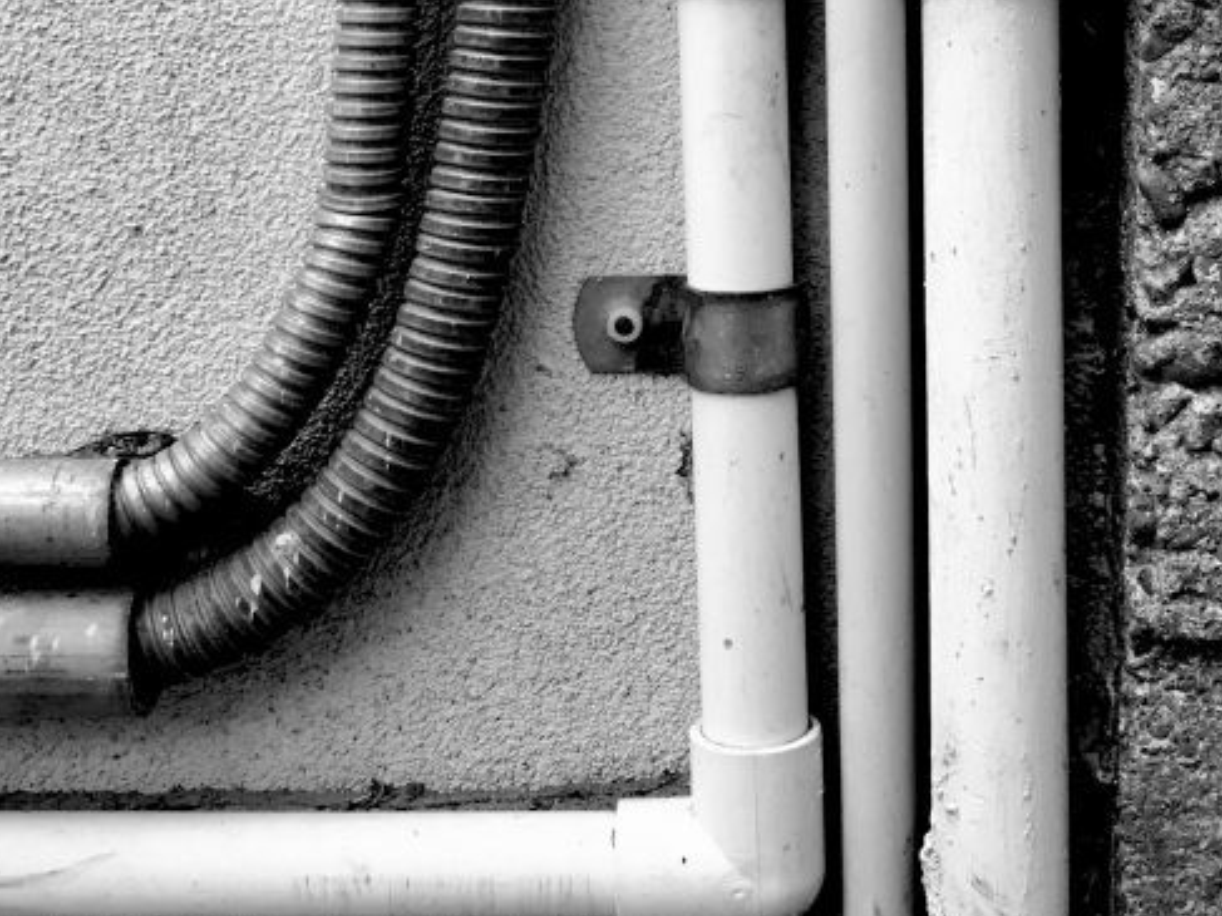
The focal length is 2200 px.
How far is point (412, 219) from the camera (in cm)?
54.7
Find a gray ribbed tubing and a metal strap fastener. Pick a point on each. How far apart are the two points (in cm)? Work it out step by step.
Gray ribbed tubing: pixel (427, 302), depth ≈ 53.0 cm
Metal strap fastener: pixel (691, 335), depth ≈ 53.5 cm
Difference in the image plane ≈ 6.3 cm
Depth difference = 53.5 − 53.0 = 0.5 cm
Distance = √(difference in the image plane² + depth difference²) = √(6.3² + 0.5²) = 6.3 cm
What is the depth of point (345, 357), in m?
0.540
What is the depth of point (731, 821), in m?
0.542
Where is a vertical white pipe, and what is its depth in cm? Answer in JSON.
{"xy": [871, 400], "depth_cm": 52.6}
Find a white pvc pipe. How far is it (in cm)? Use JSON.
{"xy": [994, 613], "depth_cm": 50.8}
